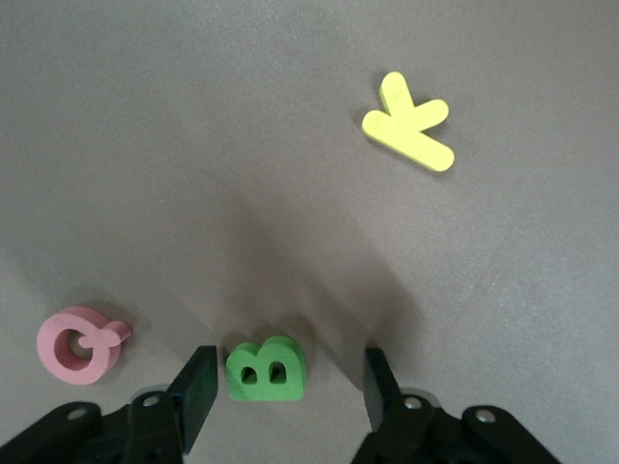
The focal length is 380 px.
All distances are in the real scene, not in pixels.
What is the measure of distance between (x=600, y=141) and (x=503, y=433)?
100 mm

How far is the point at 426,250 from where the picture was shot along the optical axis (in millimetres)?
139

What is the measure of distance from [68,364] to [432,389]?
0.152 meters

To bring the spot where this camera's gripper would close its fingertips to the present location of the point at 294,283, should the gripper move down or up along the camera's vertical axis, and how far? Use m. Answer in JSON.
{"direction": "up", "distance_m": 0.044}

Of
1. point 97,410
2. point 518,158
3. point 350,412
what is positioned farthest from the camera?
point 350,412

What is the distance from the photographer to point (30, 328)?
0.164 m

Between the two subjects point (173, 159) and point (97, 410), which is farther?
point (173, 159)

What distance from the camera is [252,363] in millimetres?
146

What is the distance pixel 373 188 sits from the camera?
0.137m

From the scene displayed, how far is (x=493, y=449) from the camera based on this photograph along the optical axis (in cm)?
9.1

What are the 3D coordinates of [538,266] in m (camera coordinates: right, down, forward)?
(0.082, 0.011, 0.136)

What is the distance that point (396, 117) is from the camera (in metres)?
0.123

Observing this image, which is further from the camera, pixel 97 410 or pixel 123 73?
pixel 123 73

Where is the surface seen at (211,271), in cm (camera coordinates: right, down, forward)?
(-4.0, 1.4, 15.0)

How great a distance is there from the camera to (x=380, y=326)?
0.479 ft

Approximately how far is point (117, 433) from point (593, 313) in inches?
6.45

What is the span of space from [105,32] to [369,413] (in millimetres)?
169

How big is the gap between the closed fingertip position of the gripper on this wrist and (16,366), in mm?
124

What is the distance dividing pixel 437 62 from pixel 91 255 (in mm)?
152

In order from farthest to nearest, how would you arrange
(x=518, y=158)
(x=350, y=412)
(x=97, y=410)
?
(x=350, y=412) > (x=518, y=158) > (x=97, y=410)

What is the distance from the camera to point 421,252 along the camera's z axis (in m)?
0.139

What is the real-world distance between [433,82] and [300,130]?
0.049m

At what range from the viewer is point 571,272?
13.5cm

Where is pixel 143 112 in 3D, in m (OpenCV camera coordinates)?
(-0.064, -0.047, 0.141)

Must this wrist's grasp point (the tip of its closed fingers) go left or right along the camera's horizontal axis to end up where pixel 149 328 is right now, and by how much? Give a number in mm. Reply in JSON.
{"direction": "left", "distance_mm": 58}

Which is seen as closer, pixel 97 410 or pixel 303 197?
pixel 97 410

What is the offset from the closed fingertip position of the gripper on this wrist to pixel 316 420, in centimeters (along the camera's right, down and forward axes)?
(1.2, 1.5, -0.7)
